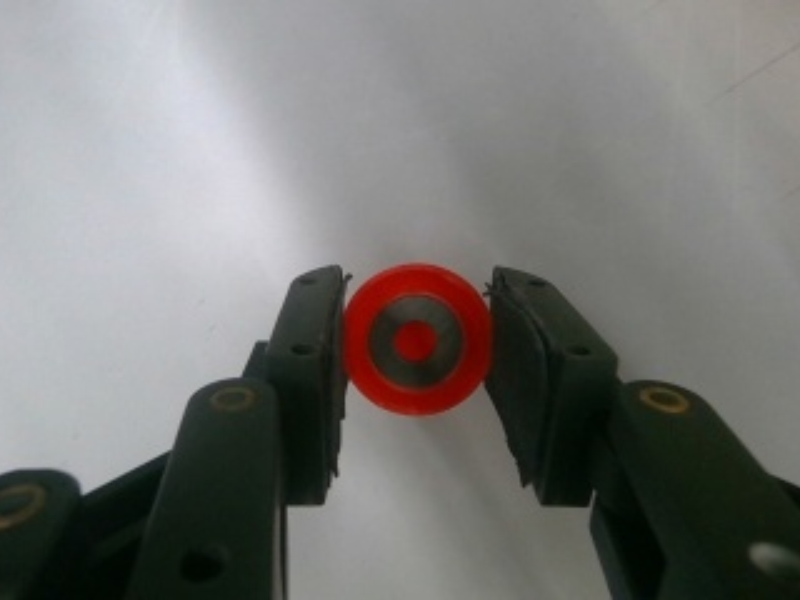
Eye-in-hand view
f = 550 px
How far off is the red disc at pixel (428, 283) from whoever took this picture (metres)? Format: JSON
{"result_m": 0.087}
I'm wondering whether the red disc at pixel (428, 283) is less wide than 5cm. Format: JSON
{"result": true}
